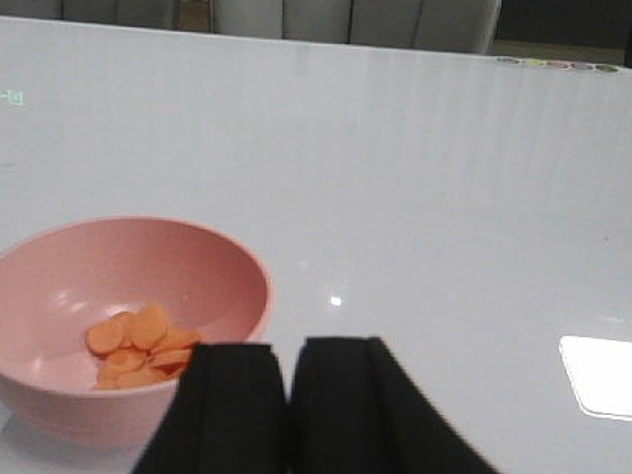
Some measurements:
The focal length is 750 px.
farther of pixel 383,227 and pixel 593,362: pixel 383,227
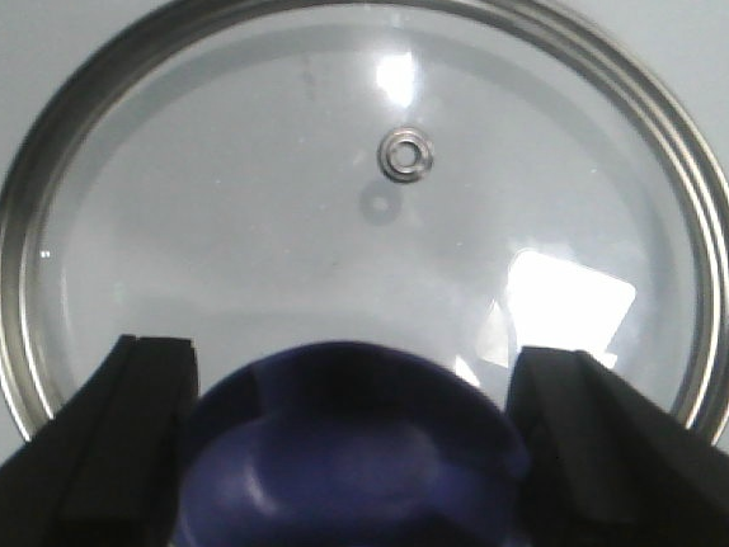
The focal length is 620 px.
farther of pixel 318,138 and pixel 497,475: pixel 318,138
